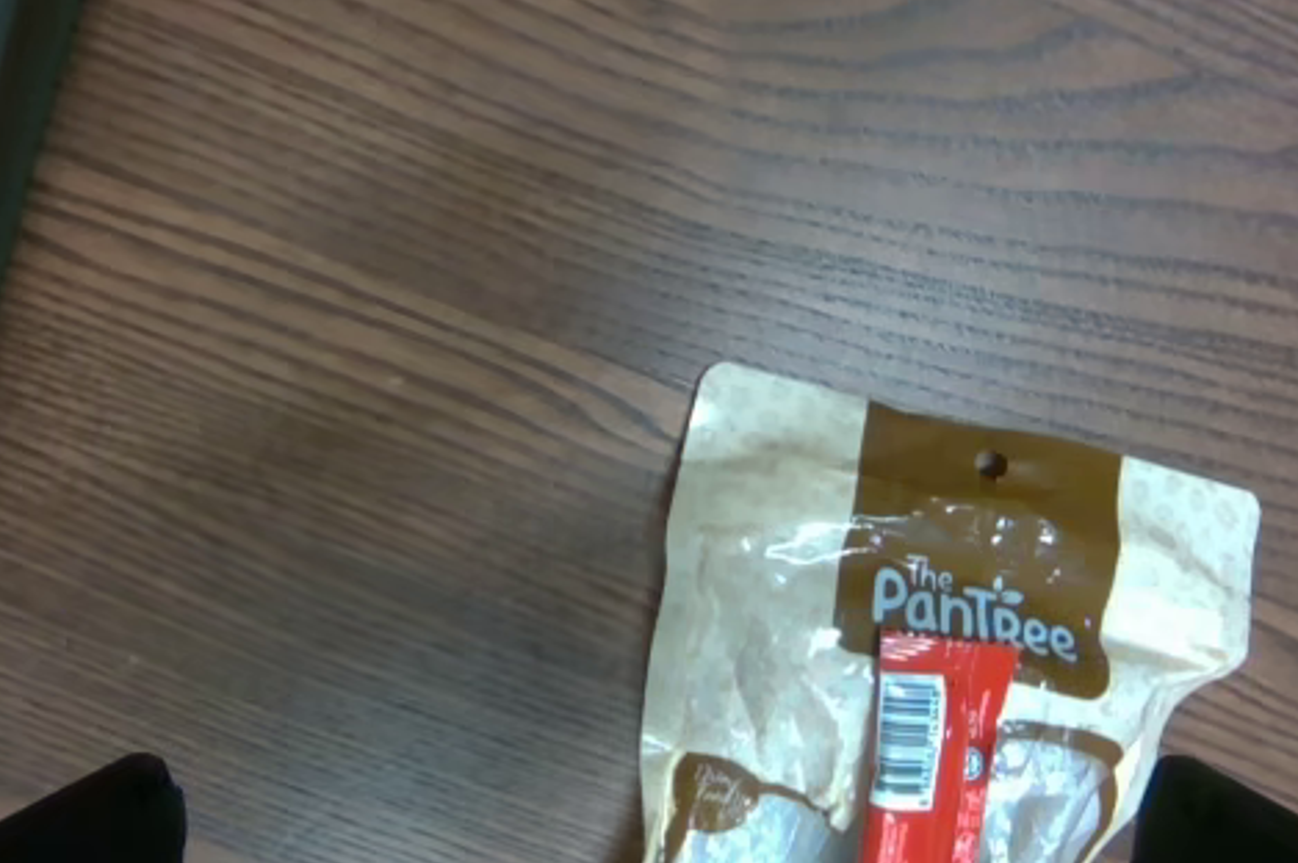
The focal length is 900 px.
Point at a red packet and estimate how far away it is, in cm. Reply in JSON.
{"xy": [939, 676], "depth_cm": 21.3}
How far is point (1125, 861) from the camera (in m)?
0.09
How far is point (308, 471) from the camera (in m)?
0.23
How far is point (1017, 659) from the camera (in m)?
0.22
